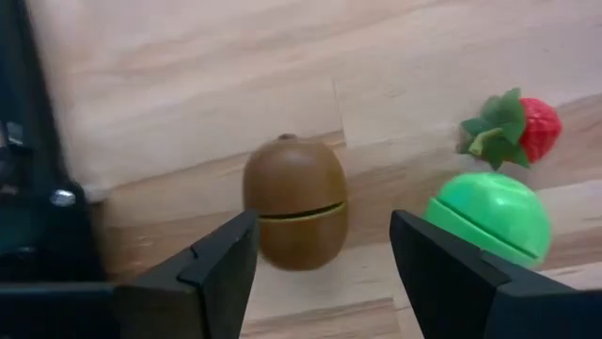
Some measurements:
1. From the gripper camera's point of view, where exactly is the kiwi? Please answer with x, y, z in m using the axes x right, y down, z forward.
[-0.003, 0.014, 0.138]
